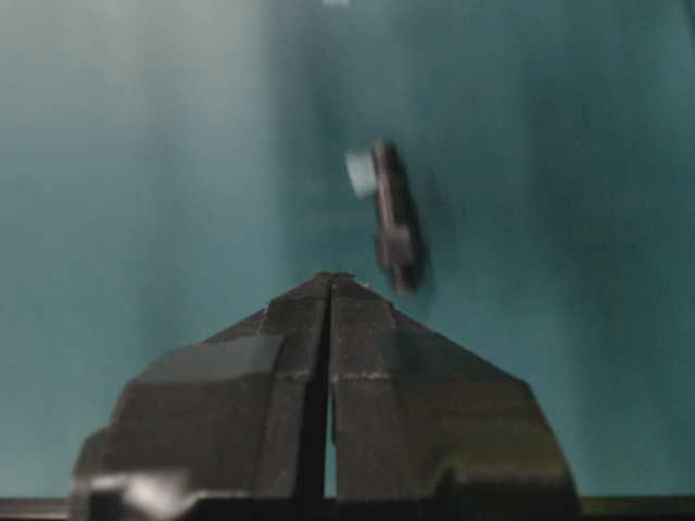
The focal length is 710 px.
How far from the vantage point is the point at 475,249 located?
0.968 feet

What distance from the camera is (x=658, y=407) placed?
0.289 m

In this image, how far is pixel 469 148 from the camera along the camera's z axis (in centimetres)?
29.9

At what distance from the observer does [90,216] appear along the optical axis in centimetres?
30.3

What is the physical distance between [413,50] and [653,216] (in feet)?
0.405

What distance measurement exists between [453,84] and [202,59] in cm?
10.9

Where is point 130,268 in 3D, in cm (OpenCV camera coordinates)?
(-9.0, -0.1, 30.0)

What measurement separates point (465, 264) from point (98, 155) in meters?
0.164

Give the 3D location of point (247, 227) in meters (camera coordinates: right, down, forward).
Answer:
(-0.041, -0.018, 0.298)

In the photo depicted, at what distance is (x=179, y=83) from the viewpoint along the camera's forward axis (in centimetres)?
30.6

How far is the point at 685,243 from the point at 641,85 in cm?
7.0

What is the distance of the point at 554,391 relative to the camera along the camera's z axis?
0.952 feet

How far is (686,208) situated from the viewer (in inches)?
11.66

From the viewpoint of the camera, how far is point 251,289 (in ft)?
0.972

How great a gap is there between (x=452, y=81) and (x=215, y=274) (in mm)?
130

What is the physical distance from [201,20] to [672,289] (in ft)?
0.758

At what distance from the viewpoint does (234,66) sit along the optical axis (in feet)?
1.005

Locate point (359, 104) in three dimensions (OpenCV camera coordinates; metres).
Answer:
(0.007, -0.071, 0.303)
